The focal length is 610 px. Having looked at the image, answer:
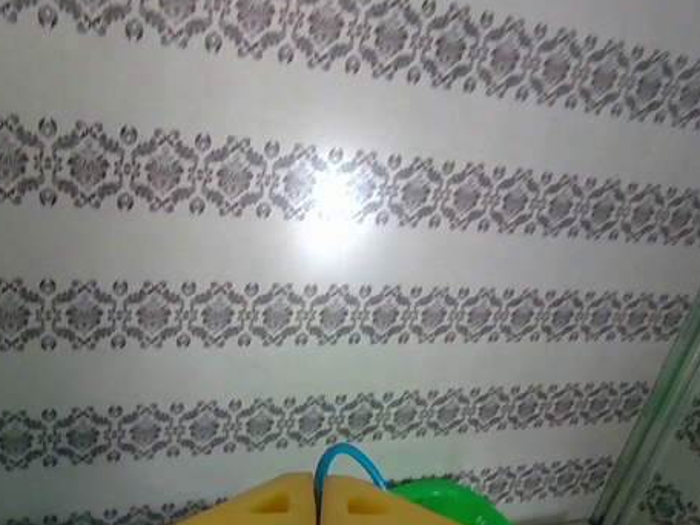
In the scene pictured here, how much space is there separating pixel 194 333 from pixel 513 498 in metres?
0.55

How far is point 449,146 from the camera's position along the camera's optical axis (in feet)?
1.93

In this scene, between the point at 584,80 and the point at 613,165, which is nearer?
the point at 584,80

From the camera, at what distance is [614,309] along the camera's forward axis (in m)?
0.77

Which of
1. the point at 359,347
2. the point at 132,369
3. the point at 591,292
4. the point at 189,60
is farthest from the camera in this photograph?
the point at 591,292

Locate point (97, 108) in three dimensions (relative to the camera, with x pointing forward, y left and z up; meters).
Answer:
(0.457, 0.194, 0.119)

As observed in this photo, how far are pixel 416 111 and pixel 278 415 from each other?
0.34m

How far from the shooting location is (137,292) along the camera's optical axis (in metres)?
0.53

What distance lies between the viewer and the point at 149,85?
465 millimetres

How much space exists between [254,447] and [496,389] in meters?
0.31

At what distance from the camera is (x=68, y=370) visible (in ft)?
1.75

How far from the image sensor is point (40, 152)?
17.87 inches

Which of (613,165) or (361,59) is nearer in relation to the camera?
(361,59)

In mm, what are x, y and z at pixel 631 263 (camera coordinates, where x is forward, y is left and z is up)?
(742, -336, -2)

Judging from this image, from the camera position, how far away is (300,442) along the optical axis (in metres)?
0.67

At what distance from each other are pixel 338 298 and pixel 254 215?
129mm

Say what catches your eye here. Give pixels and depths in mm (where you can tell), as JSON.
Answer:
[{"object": "wall", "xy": [292, 146], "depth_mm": 529}, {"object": "blue wire", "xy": [335, 452]}]

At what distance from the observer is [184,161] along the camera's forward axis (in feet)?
1.64
